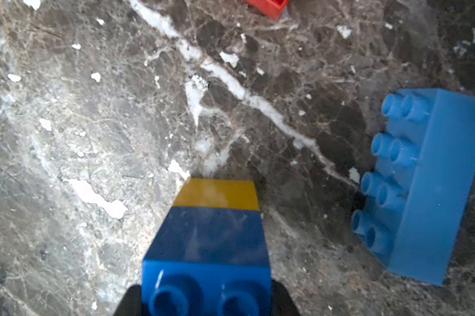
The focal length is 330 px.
- I need the length of the blue brick seen at (427, 150). (in centimeters)
- 6.3 centimetres
- If I'm looking through this camera, how far away is the blue brick seen at (427, 150) in centimeters?
- 11.7 centimetres
